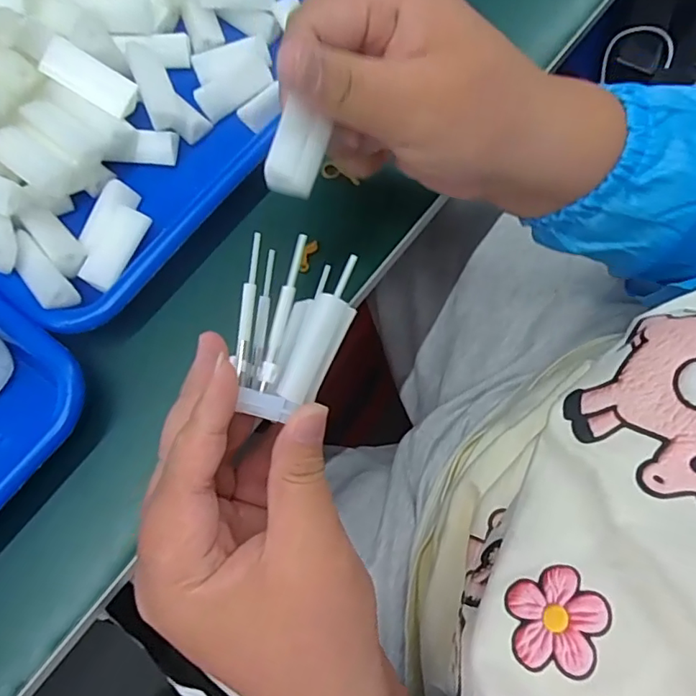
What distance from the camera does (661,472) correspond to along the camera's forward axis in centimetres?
19.6

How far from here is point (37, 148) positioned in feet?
0.88

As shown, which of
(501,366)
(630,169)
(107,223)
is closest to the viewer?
(630,169)

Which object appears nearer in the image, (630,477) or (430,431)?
(630,477)

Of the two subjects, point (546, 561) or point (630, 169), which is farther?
point (630, 169)

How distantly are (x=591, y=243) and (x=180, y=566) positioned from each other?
255 mm

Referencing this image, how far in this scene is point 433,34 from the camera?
0.683ft

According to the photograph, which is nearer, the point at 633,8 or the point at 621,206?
the point at 621,206

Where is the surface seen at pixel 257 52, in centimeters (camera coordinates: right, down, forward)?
(-5.4, -17.5, 31.3)

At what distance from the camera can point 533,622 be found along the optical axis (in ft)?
0.61

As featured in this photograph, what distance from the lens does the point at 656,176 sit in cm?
25.2

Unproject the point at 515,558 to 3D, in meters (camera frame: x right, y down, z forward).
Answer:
(0.065, 0.081, 0.203)

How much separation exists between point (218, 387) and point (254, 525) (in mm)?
82

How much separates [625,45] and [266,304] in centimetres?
61.7

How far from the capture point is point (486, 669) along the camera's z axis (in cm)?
18.6

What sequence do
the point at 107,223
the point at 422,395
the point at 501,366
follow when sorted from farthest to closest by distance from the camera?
the point at 422,395
the point at 501,366
the point at 107,223

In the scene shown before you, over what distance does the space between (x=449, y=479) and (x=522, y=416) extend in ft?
0.22

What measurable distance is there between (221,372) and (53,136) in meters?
0.18

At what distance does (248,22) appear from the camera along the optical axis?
324 millimetres

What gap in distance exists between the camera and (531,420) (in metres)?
0.32

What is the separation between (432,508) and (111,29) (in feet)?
1.15

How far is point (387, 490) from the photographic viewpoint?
401mm

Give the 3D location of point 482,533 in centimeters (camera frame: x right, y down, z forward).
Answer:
(7.4, 10.2, 29.2)
